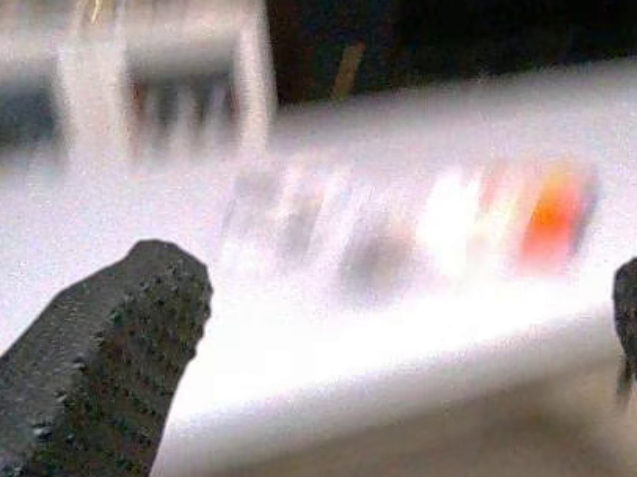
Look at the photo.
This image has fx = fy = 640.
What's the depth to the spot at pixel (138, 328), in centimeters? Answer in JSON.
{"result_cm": 8.0}
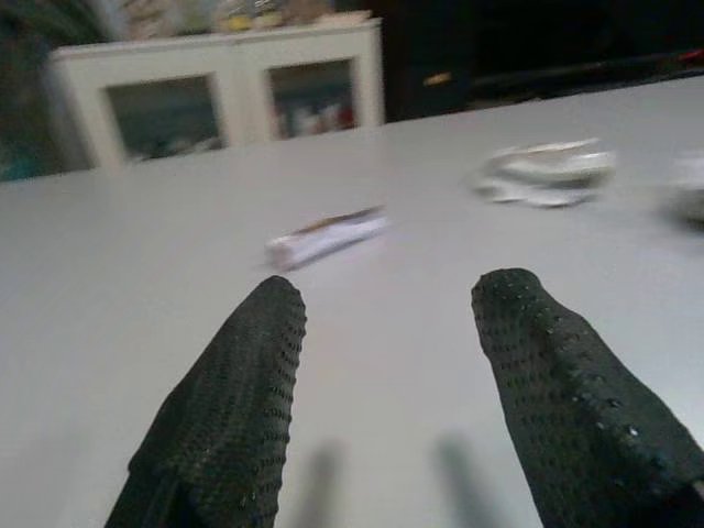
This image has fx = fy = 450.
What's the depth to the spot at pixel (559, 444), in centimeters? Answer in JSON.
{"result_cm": 6.7}
